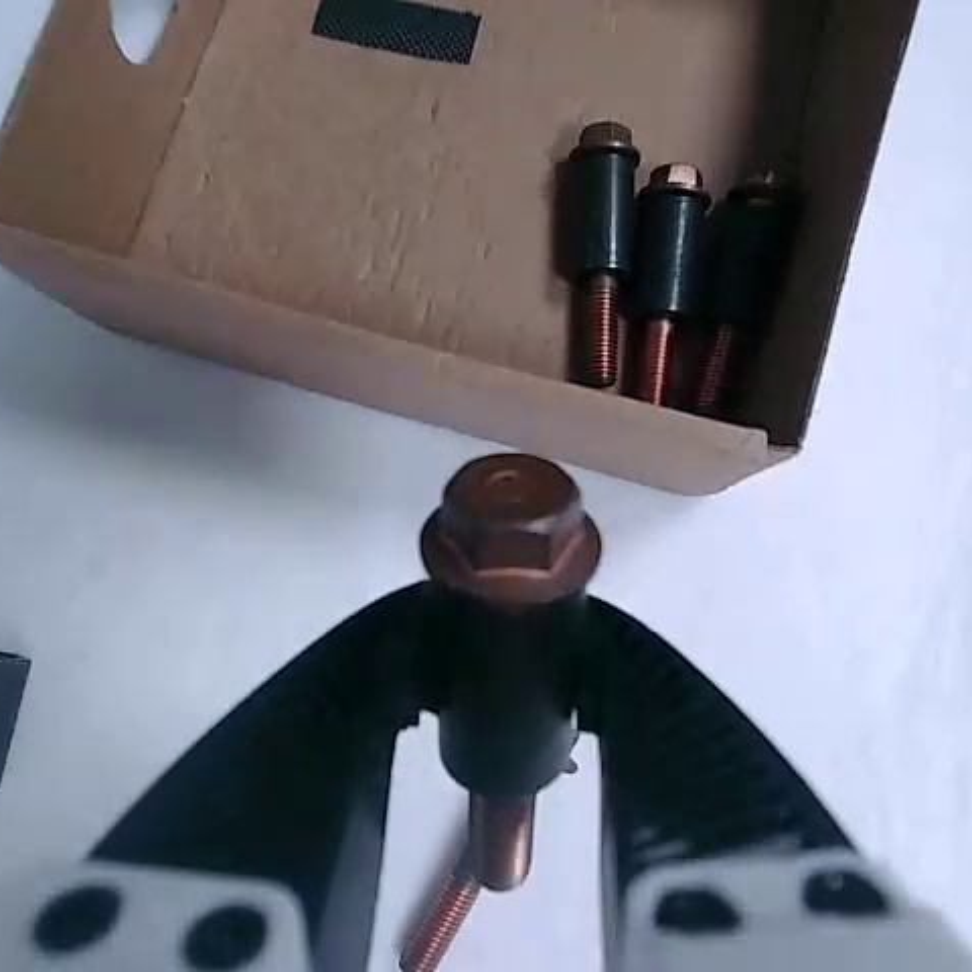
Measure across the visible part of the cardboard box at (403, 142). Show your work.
Physical size ~ 19.3 cm
Edges: (38, 46), (846, 260)
Size in the image = sqrt((846 - 38)**2 + (260 - 46)**2) = 836 px
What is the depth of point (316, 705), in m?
0.106
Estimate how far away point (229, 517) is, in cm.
25.4
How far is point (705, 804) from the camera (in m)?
0.090
